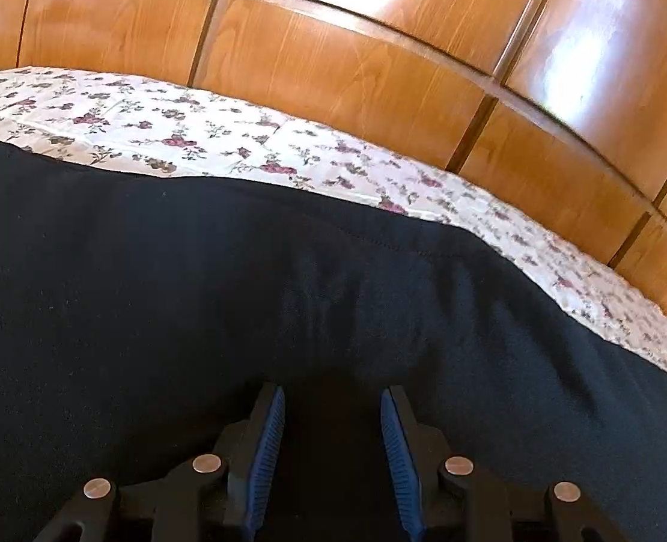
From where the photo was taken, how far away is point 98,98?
295 millimetres

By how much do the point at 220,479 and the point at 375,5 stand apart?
1.634ft

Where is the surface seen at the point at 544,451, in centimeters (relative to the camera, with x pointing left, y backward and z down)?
(-9.7, -13.4, 8.0)

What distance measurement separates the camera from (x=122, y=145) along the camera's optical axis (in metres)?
0.240

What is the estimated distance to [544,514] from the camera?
2.30 inches

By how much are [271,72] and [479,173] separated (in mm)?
321

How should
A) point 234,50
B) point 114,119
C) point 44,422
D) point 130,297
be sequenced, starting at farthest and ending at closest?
1. point 234,50
2. point 114,119
3. point 130,297
4. point 44,422

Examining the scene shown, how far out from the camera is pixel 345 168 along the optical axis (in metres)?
0.339

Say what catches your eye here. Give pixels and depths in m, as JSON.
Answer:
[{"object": "wooden wardrobe", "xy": [371, 27], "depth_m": 0.396}, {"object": "bed", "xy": [197, 129], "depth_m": 0.305}]

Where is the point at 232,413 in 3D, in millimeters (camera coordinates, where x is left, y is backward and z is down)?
(32, -108, 45)

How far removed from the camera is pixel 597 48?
35.6 centimetres

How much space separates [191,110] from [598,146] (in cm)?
56.6

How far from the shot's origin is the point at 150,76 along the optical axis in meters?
0.433

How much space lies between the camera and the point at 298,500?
94 millimetres

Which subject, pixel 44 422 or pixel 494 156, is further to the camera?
pixel 494 156

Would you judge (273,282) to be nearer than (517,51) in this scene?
Yes

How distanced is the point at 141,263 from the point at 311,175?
7.58 inches

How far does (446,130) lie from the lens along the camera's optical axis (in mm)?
465
